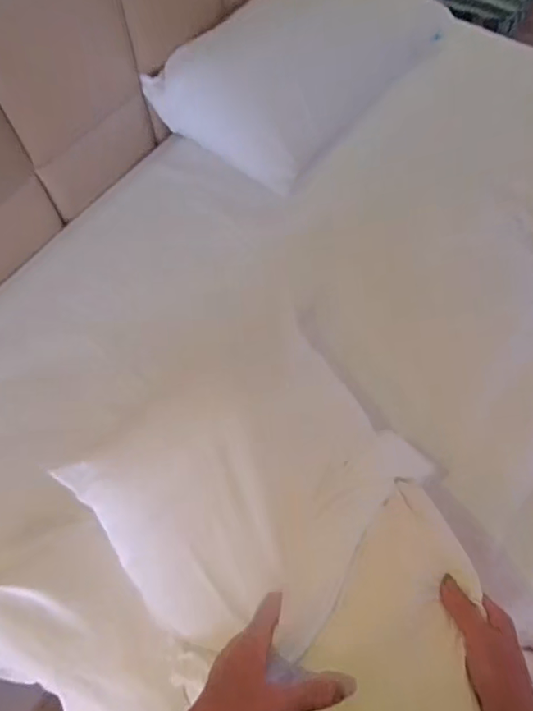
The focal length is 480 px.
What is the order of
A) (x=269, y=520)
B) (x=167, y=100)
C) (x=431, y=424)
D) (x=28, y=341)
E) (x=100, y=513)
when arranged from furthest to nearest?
(x=167, y=100)
(x=28, y=341)
(x=431, y=424)
(x=100, y=513)
(x=269, y=520)

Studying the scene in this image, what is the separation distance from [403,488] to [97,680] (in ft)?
1.37

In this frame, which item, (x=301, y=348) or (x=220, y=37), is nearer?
(x=301, y=348)

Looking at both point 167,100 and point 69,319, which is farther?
point 167,100

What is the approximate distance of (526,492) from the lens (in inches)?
25.47

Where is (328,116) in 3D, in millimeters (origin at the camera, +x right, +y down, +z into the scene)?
(125, -481, 948)

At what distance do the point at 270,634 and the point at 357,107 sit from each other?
930 millimetres

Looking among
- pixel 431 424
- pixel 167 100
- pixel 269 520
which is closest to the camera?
pixel 269 520

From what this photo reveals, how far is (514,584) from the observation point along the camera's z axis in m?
0.60

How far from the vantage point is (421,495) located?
54.6cm

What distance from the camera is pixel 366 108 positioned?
0.96 meters

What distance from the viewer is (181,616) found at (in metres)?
0.54

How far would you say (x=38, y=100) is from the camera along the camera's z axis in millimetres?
774

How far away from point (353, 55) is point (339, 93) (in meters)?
0.07

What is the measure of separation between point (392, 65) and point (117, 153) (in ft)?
1.93

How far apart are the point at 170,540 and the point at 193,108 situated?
806 mm

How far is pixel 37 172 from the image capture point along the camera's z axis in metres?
0.84

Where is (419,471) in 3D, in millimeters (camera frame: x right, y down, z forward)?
(191, 144, 604)

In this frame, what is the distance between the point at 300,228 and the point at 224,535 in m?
0.55

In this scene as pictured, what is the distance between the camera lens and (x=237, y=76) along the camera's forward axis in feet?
2.97

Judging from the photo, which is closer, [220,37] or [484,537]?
[484,537]

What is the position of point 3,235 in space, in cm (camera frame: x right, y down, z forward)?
(-46.4, -21.3, 85.2)

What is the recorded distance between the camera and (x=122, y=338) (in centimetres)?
83.6
